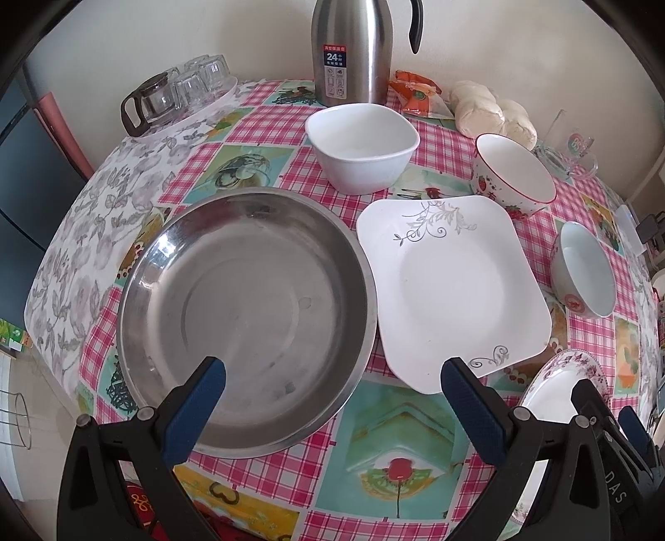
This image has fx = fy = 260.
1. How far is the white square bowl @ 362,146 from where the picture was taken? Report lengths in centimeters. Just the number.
28.5
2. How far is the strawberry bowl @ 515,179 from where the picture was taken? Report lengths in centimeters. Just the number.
25.3
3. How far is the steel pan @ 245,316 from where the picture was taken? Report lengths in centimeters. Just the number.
21.3
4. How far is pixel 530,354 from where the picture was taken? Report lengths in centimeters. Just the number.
16.2
